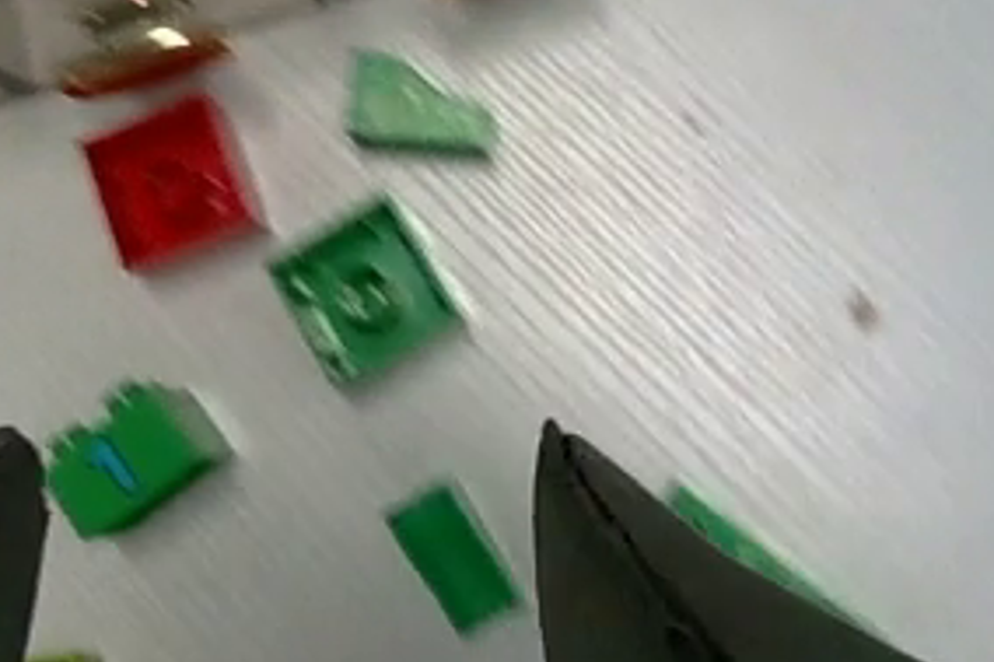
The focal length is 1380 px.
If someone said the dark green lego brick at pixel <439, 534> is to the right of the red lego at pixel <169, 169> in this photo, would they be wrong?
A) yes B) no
B
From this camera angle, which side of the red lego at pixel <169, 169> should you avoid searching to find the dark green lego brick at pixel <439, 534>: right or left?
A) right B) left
B
